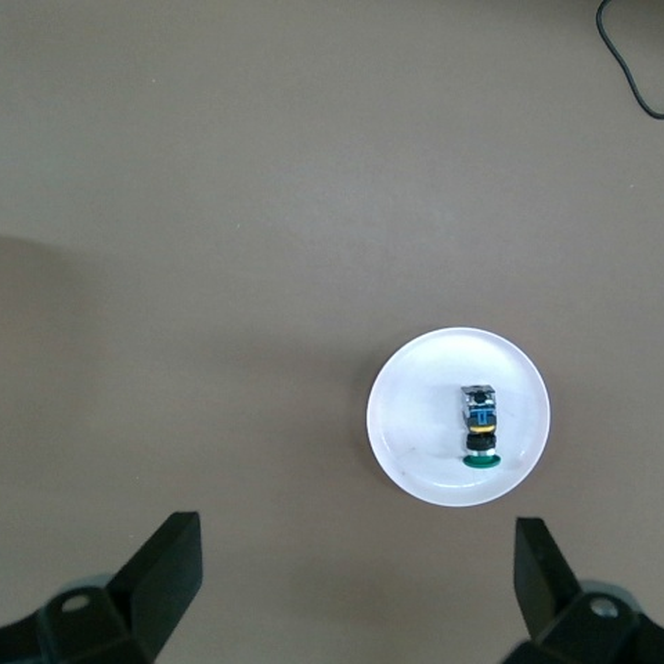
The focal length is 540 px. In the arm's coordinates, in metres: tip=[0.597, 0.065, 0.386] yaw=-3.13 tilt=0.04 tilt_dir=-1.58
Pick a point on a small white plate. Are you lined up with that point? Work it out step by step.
Small white plate: pixel (417, 429)
Going straight down, the gripper lands at: (383, 365)
Gap right in the picture ≈ 0.033 m
Gap up in the picture ≈ -0.068 m
Picture right, in the arm's axes = (cos(yaw), sin(yaw)) = (cos(-3.13), sin(-3.13)) = (-1.000, -0.012)
Picture up, in the arm's axes = (-sin(yaw), cos(yaw)) = (0.012, -1.000)
Move = gap right × picture right + gap up × picture up = 0.033 × (-1.000, -0.012) + (-0.068) × (0.012, -1.000) = (-0.034, 0.068) m
Target = tip + move = (0.597, 0.065) + (-0.034, 0.068) = (0.563, 0.133) m
Distance to move = √((-0.034)² + 0.068²) = 0.076 m
Lined up (within 0.02 m)? 0.076 ≥ 0.02, so no
